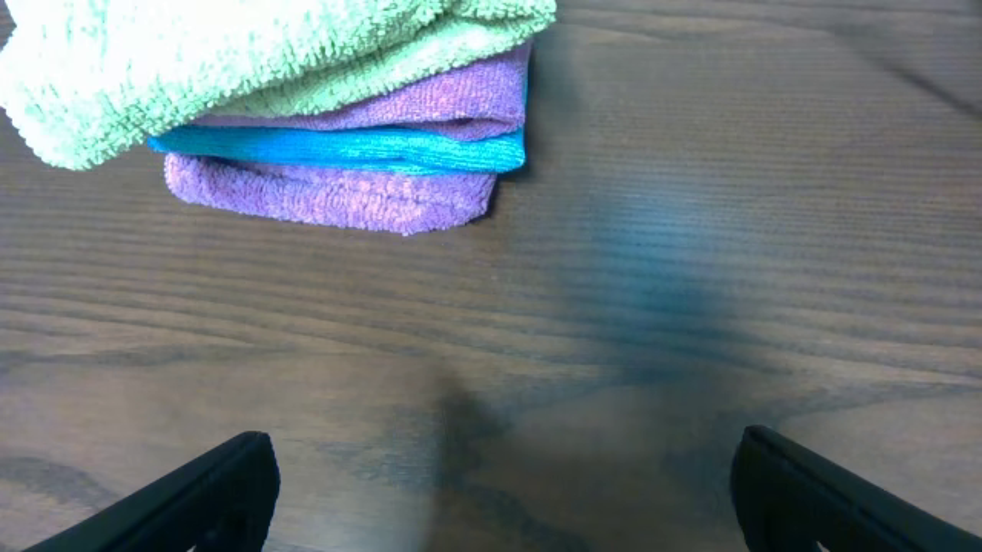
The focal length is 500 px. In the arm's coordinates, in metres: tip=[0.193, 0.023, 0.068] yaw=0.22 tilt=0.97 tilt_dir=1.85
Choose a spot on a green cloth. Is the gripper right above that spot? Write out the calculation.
Green cloth: at (117, 68)
Going straight down, the gripper lands at: (510, 494)
Offset right in the picture ≈ -0.105 m
Offset up in the picture ≈ 0.100 m
Picture right, in the arm's axes = (cos(yaw), sin(yaw)) = (cos(0.22), sin(0.22)) = (0.976, 0.218)
Picture up, in the arm's axes = (-sin(yaw), cos(yaw)) = (-0.218, 0.976)
Move = offset right · picture right + offset up · picture up = -0.105 · (0.976, 0.218) + 0.100 · (-0.218, 0.976) = (-0.124, 0.075) m
Goal = tip + move = (0.193, 0.023) + (-0.124, 0.075) = (0.069, 0.098) m
Length of the move = √((-0.124)² + 0.075²) = 0.145 m
Lined up (within 0.02 m)? 0.145 ≥ 0.02, so no
